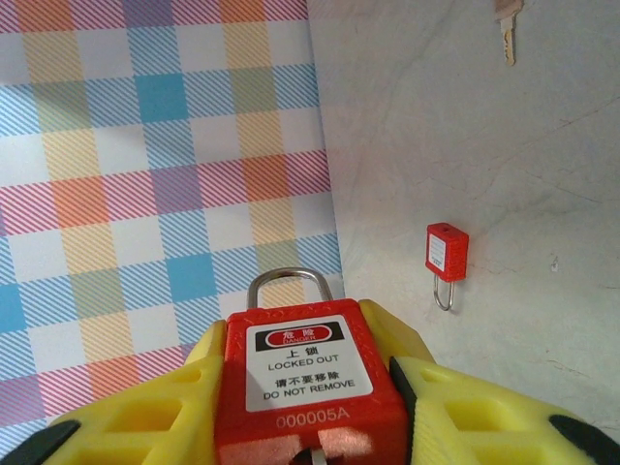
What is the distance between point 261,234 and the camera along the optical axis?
2.532 ft

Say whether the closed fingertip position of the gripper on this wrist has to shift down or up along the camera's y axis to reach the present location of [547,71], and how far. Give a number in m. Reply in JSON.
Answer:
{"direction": "up", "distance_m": 0.136}

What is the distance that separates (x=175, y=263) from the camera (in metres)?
0.742

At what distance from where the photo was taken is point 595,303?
22.7cm

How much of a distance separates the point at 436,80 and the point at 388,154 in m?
0.131

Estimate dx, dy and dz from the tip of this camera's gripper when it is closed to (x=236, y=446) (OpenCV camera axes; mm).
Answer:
(-14, 4, -22)

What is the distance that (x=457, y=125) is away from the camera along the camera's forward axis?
329mm

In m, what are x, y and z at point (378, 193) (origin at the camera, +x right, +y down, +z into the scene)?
(0.100, -0.056, 0.522)

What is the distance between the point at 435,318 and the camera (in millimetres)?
420

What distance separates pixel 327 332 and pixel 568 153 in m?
0.216

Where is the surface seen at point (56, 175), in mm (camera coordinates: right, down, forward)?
(-456, -106, 691)

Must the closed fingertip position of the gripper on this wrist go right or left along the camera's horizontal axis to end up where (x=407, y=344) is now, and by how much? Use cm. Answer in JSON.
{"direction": "right", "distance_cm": 2.7}

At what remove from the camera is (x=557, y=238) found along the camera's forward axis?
24.6 centimetres

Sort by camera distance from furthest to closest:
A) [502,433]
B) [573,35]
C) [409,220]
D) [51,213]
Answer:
[51,213]
[409,220]
[573,35]
[502,433]

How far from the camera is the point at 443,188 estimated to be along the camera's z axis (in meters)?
0.367

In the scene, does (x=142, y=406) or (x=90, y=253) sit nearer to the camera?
(x=142, y=406)

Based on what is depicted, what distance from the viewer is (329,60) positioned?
2.073 feet

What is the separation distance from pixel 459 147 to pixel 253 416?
1.036 feet

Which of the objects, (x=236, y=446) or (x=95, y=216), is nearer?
(x=236, y=446)

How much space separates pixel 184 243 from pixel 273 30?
0.458 metres

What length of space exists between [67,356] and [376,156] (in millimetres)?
674

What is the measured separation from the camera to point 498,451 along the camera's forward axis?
5.8 centimetres

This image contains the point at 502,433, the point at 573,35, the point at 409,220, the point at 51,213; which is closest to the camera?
the point at 502,433

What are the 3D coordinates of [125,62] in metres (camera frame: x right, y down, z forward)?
(-0.335, -0.319, 0.702)

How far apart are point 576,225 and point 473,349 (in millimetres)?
171

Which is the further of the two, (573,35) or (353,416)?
(573,35)

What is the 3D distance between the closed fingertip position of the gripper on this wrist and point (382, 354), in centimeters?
2.0
